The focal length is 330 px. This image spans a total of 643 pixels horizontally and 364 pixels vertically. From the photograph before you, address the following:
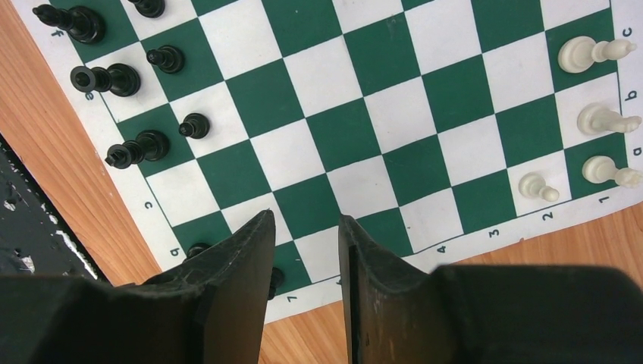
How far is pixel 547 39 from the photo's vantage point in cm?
18.8

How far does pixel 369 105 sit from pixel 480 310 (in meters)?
0.18

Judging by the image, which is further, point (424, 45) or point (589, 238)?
point (589, 238)

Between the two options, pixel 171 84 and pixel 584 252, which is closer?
pixel 171 84

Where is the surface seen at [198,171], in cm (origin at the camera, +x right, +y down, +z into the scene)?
(-7.7, -0.5, 20.8)

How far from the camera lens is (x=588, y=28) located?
18.7 centimetres

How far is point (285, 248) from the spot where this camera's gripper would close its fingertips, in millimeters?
82

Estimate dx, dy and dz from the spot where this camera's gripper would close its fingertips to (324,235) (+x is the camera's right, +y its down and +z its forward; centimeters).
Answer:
(1.0, 2.0, 7.3)

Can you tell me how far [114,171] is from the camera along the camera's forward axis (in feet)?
0.68

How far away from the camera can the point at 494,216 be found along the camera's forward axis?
0.22 m

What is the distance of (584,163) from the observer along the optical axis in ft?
0.68

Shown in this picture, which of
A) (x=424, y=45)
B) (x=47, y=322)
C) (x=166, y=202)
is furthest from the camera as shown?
(x=166, y=202)

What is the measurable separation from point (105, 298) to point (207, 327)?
1.05 inches

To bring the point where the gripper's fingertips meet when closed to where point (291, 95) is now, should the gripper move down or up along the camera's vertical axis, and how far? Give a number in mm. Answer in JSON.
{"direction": "up", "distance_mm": 69}

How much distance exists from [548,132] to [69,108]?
0.979 ft

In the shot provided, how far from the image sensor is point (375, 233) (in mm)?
222

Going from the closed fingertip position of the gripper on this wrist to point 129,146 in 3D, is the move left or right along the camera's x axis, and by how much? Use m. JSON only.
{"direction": "left", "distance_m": 0.095}

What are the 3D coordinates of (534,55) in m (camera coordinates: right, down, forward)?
(0.128, -0.073, 0.190)

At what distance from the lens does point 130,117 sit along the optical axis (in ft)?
0.65

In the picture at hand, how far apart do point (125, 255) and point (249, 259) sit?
17.7 cm

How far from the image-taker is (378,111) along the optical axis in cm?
19.9

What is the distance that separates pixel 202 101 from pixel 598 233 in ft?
0.92

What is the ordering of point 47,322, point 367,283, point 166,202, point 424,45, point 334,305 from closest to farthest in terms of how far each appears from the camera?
point 47,322
point 367,283
point 424,45
point 166,202
point 334,305

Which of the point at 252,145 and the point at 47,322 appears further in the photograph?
the point at 252,145

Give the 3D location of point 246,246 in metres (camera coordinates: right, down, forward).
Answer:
(-0.022, 0.021, 0.102)

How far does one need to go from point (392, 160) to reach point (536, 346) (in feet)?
0.60

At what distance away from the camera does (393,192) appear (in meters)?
0.21
